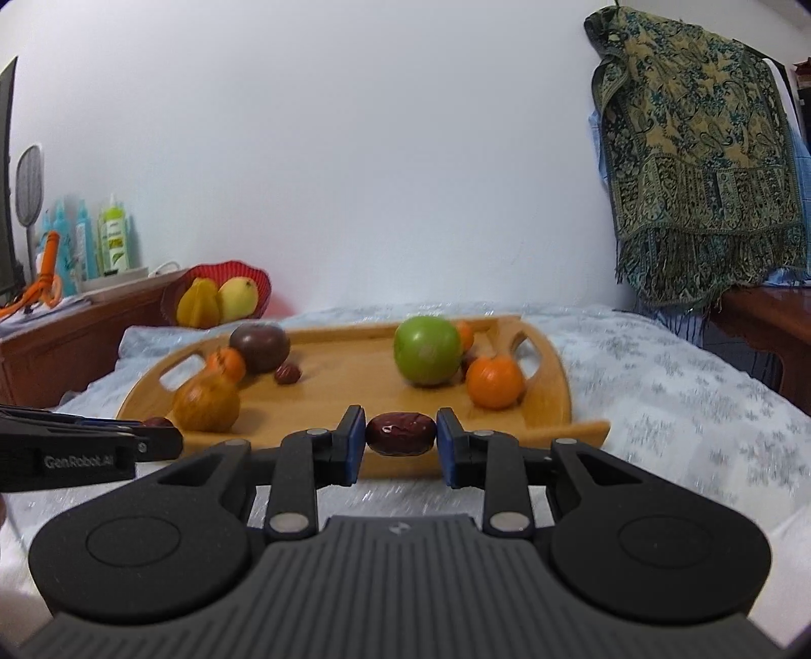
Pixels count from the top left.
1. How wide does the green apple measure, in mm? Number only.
55
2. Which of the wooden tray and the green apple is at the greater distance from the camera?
wooden tray
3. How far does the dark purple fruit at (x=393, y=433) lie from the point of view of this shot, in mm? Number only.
133
